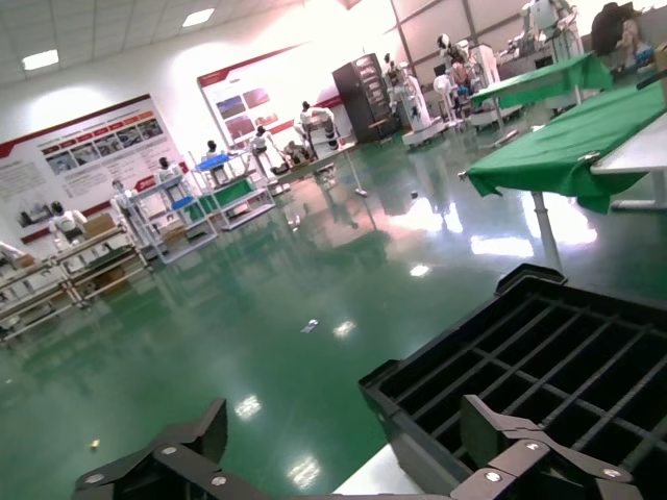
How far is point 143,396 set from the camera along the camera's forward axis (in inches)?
107.99

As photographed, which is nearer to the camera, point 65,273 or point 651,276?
point 651,276

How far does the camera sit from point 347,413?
1.848 meters

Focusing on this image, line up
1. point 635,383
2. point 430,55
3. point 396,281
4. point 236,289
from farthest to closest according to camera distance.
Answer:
1. point 430,55
2. point 236,289
3. point 396,281
4. point 635,383

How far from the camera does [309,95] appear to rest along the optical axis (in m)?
7.995

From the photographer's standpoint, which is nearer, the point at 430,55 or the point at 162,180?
the point at 162,180

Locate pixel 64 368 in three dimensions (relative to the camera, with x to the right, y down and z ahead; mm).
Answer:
(-2502, 1128, 3797)

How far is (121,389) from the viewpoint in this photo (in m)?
2.968

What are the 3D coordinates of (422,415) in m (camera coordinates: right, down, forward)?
(0.110, 0.201, 0.489)

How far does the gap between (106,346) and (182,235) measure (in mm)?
3065

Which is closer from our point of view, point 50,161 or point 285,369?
point 285,369

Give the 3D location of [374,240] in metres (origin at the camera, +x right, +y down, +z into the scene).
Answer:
(0.388, -0.070, 3.622)

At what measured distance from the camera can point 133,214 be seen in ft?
20.620

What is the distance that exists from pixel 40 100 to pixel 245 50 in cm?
344.5

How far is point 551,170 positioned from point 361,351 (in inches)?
50.60

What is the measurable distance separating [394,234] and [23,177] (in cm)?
613.5

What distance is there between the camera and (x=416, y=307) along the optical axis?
7.812 ft

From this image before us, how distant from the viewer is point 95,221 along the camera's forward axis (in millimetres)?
6121

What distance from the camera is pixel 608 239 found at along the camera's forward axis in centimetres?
224.9

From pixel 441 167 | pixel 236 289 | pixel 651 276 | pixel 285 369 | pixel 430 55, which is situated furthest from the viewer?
pixel 430 55

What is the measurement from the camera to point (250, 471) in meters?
1.754

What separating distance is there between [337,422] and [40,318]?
18.597 feet

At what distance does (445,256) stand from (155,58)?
6430 millimetres
